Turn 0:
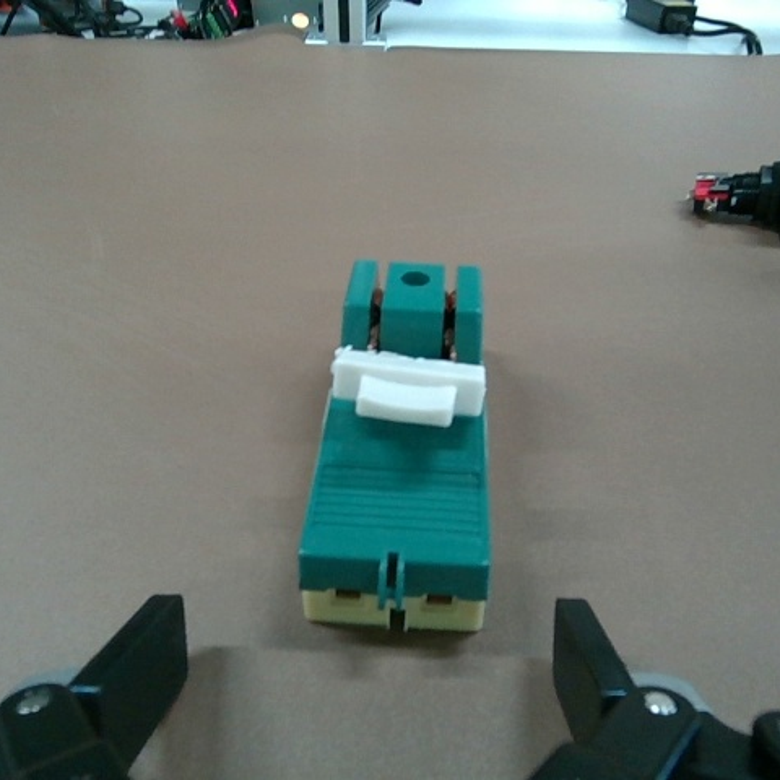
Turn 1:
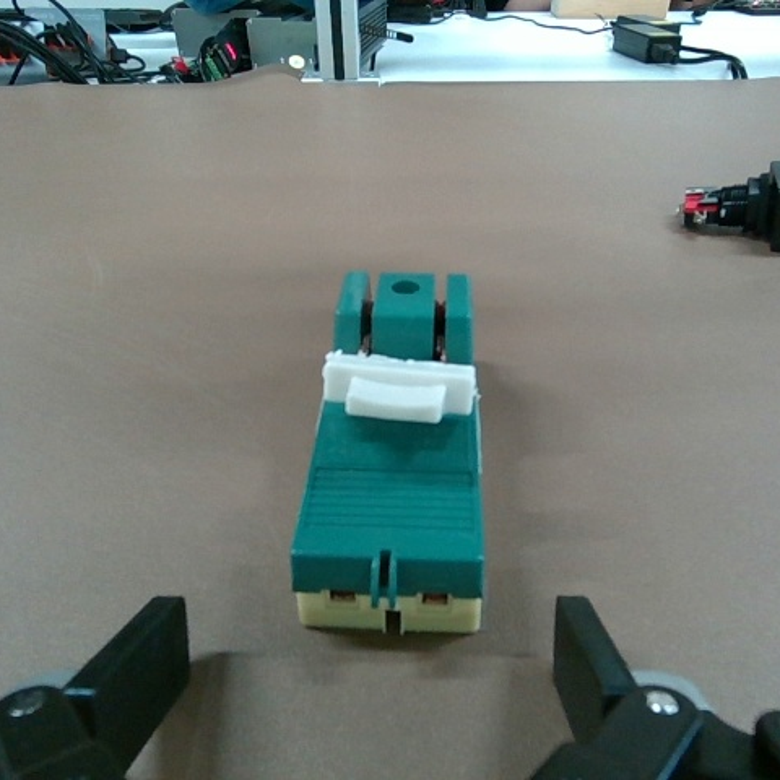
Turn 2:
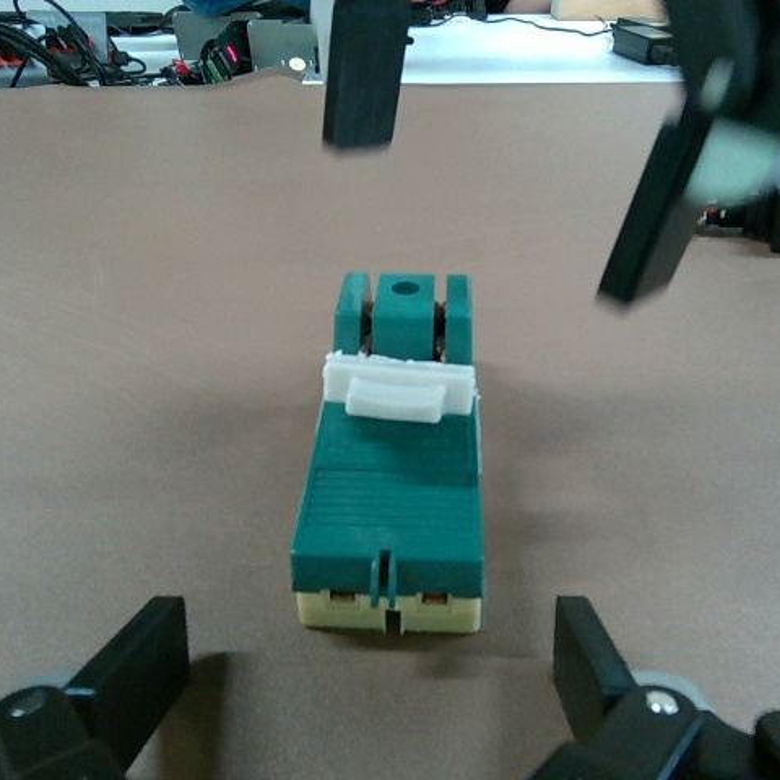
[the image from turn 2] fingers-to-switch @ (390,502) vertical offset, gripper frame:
3.8 cm up
